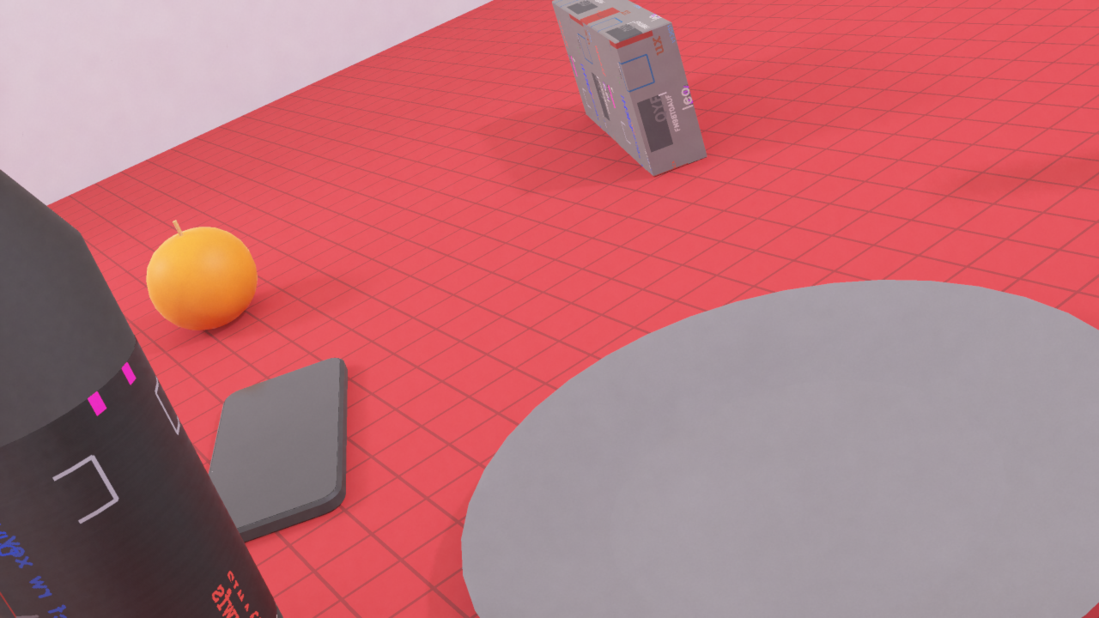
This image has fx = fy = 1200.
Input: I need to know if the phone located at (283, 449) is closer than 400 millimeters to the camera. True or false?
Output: False.
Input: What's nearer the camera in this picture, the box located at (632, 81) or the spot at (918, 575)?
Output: spot at (918, 575)
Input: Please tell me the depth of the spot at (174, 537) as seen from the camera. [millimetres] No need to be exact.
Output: 365
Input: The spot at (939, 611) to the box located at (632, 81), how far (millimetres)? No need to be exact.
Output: 451
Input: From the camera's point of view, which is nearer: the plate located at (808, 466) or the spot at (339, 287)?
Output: plate located at (808, 466)
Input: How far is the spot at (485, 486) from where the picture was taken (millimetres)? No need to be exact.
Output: 478
